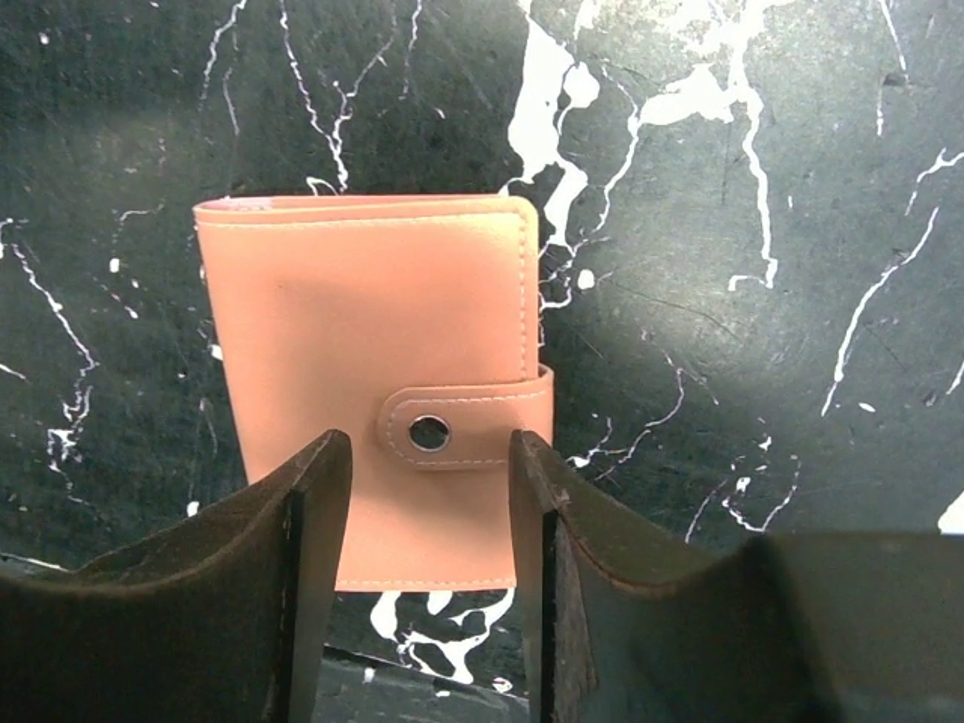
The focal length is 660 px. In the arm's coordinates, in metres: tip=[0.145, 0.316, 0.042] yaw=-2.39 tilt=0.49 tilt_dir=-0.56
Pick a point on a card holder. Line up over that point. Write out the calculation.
Card holder: at (375, 286)
Spot straight below the gripper: (429, 431)
Gap right in the picture ≈ -0.011 m
Gap up in the picture ≈ 0.035 m
Picture right, in the arm's axes = (cos(yaw), sin(yaw)) = (cos(-2.39), sin(-2.39)) = (-0.731, -0.683)
Picture up, in the arm's axes = (-sin(yaw), cos(yaw)) = (0.683, -0.731)
Move = gap right × picture right + gap up × picture up = -0.011 × (-0.731, -0.683) + 0.035 × (0.683, -0.731) = (0.032, -0.018) m
Goal = tip + move = (0.145, 0.316) + (0.032, -0.018) = (0.177, 0.298) m
Length of the move = √(0.032² + (-0.018)²) = 0.037 m
Lined up already (within 0.02 m)? 0.037 ≥ 0.02, so no
